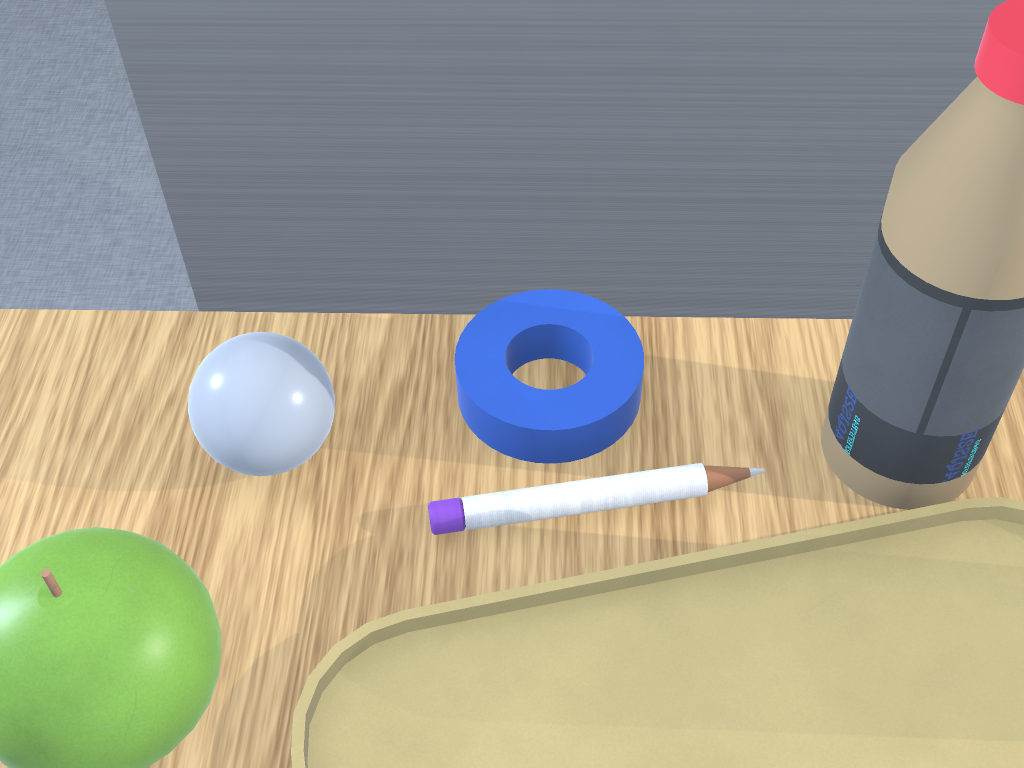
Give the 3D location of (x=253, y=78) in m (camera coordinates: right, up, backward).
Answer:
(-0.163, 0.192, -0.764)

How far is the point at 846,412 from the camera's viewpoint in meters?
0.41

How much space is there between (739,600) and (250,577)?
160mm

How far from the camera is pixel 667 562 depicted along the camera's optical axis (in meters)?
0.39

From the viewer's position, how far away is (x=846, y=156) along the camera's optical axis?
0.80m

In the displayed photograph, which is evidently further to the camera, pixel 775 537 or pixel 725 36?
pixel 725 36

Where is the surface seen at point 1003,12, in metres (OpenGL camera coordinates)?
(0.125, 0.095, -0.310)

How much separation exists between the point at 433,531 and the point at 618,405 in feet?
0.26

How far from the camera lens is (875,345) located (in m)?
0.38

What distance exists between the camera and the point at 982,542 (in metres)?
0.40

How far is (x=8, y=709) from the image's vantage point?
12.39 inches

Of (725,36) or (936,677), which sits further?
(725,36)

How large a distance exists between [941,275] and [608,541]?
0.14 metres

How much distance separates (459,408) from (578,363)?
4.9cm

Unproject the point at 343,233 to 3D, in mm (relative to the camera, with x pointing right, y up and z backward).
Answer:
(-119, 107, -862)

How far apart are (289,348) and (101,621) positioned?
0.395 feet

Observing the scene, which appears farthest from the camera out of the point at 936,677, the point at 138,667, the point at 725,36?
the point at 725,36

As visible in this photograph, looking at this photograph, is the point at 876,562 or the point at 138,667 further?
the point at 876,562

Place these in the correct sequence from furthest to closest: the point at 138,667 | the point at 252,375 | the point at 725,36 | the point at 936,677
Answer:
the point at 725,36 > the point at 252,375 > the point at 936,677 > the point at 138,667

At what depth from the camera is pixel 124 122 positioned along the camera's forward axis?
195.7 cm

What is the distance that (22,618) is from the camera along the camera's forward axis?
320mm

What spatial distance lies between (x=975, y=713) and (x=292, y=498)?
23.1cm

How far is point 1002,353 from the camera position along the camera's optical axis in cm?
35.7
